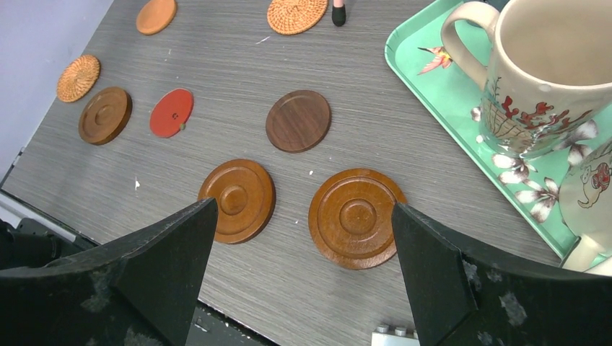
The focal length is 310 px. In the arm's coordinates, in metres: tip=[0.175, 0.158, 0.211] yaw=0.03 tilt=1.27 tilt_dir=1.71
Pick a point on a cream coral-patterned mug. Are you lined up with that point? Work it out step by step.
Cream coral-patterned mug: pixel (523, 115)
Spot straight below the gripper: (369, 254)
Gap right in the picture ≈ 0.136 m
Gap up in the picture ≈ 0.086 m
Picture right, in the arm's axes = (cos(yaw), sin(yaw)) = (cos(0.03), sin(0.03)) = (1.000, 0.030)
Picture up, in the arm's axes = (-sin(yaw), cos(yaw)) = (-0.030, 1.000)
Move = gap right · picture right + gap up · picture up = 0.136 · (1.000, 0.030) + 0.086 · (-0.030, 1.000) = (0.133, 0.090) m
Target = tip + move = (0.175, 0.158) + (0.133, 0.090) = (0.308, 0.248) m
Distance to move = √(0.133² + 0.090²) = 0.161 m
Lined up (within 0.02 m)? 0.161 ≥ 0.02, so no
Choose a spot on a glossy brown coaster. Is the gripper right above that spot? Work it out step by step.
Glossy brown coaster: pixel (356, 198)
Spot straight below the gripper: (369, 254)
Gap right in the picture ≈ -0.010 m
Gap up in the picture ≈ 0.061 m
Picture right, in the arm's axes = (cos(yaw), sin(yaw)) = (cos(0.03), sin(0.03)) = (1.000, 0.030)
Picture up, in the arm's axes = (-sin(yaw), cos(yaw)) = (-0.030, 1.000)
Move = gap right · picture right + gap up · picture up = -0.010 · (1.000, 0.030) + 0.061 · (-0.030, 1.000) = (-0.012, 0.061) m
Target = tip + move = (0.175, 0.158) + (-0.012, 0.061) = (0.163, 0.219) m
Distance to move = √((-0.012)² + 0.061²) = 0.062 m
Lined up (within 0.02 m)? 0.062 ≥ 0.02, so no
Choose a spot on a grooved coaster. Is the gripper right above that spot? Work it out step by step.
Grooved coaster: pixel (294, 14)
Spot straight below the gripper: (369, 254)
Gap right in the picture ≈ -0.087 m
Gap up in the picture ≈ 0.359 m
Picture right, in the arm's axes = (cos(yaw), sin(yaw)) = (cos(0.03), sin(0.03)) = (1.000, 0.030)
Picture up, in the arm's axes = (-sin(yaw), cos(yaw)) = (-0.030, 1.000)
Move = gap right · picture right + gap up · picture up = -0.087 · (1.000, 0.030) + 0.359 · (-0.030, 1.000) = (-0.098, 0.356) m
Target = tip + move = (0.175, 0.158) + (-0.098, 0.356) = (0.077, 0.514) m
Distance to move = √((-0.098)² + 0.356²) = 0.369 m
Lined up (within 0.02 m)? 0.369 ≥ 0.02, so no
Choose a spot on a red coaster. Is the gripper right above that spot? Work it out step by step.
Red coaster: pixel (171, 113)
Spot straight below the gripper: (369, 254)
Gap right in the picture ≈ -0.295 m
Gap up in the picture ≈ 0.229 m
Picture right, in the arm's axes = (cos(yaw), sin(yaw)) = (cos(0.03), sin(0.03)) = (1.000, 0.030)
Picture up, in the arm's axes = (-sin(yaw), cos(yaw)) = (-0.030, 1.000)
Move = gap right · picture right + gap up · picture up = -0.295 · (1.000, 0.030) + 0.229 · (-0.030, 1.000) = (-0.302, 0.220) m
Target = tip + move = (0.175, 0.158) + (-0.302, 0.220) = (-0.127, 0.378) m
Distance to move = √((-0.302)² + 0.220²) = 0.374 m
Lined up (within 0.02 m)? 0.374 ≥ 0.02, so no
